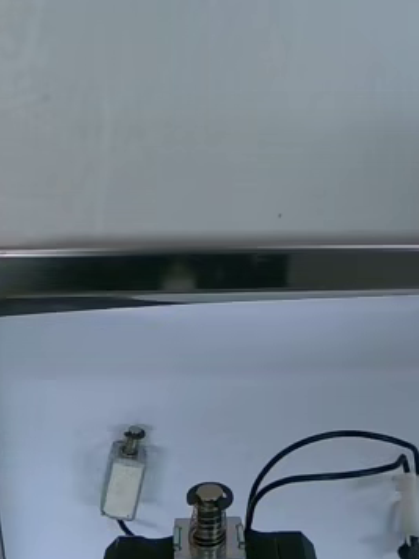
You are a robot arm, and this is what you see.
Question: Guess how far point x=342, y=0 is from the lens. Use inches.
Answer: 6.4 in

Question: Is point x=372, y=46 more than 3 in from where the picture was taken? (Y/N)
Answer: Y

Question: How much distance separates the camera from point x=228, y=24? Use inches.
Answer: 6.4 in

